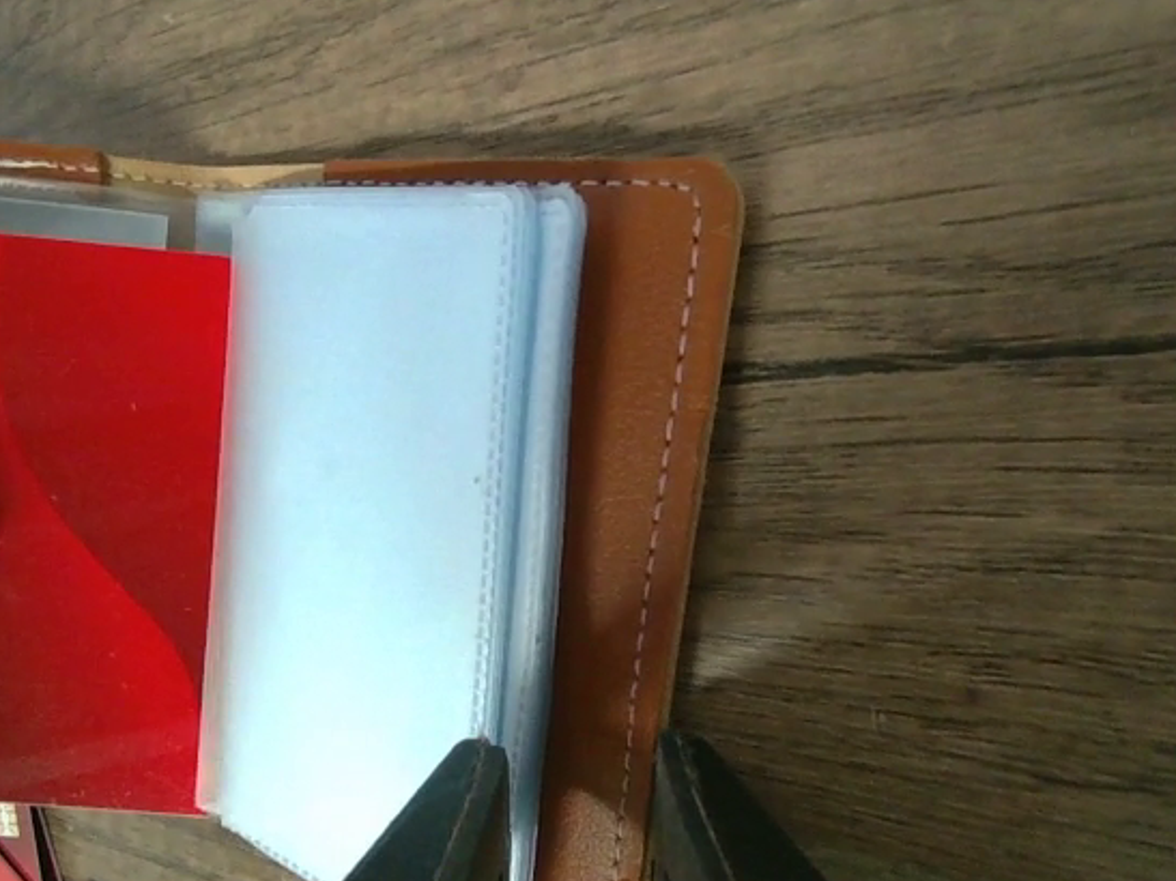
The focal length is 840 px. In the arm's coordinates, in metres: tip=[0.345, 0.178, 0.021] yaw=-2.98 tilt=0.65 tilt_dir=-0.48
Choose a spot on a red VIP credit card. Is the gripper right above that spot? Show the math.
Red VIP credit card: at (48, 359)
Spot straight below the gripper: (603, 774)
Error right in the picture ~ -0.078 m
Error up in the picture ~ 0.050 m
Picture right, in the arm's axes = (cos(yaw), sin(yaw)) = (cos(-2.98), sin(-2.98)) = (-0.987, -0.161)
Picture up, in the arm's axes = (-sin(yaw), cos(yaw)) = (0.161, -0.987)
Move = error right * picture right + error up * picture up = -0.078 * (-0.987, -0.161) + 0.050 * (0.161, -0.987) = (0.085, -0.037) m
Goal = tip + move = (0.345, 0.178) + (0.085, -0.037) = (0.430, 0.141) m
Distance to move = sqrt(0.085**2 + (-0.037)**2) = 0.093 m
Lined up (within 0.02 m)? 0.093 >= 0.02, so no
